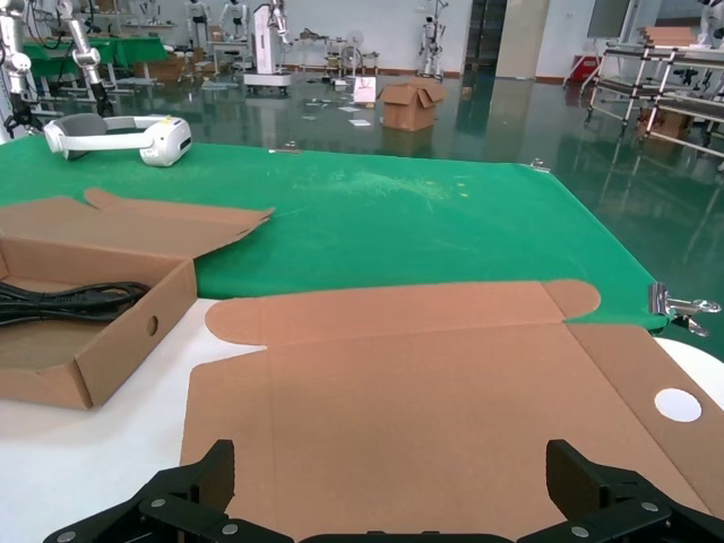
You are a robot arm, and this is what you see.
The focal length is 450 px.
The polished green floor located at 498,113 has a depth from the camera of four hundred fifty-three centimetres.
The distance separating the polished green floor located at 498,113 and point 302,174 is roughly four hundred twenty-four centimetres.
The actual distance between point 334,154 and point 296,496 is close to seventy-eight centimetres.
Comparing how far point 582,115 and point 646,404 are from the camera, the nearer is point 646,404.
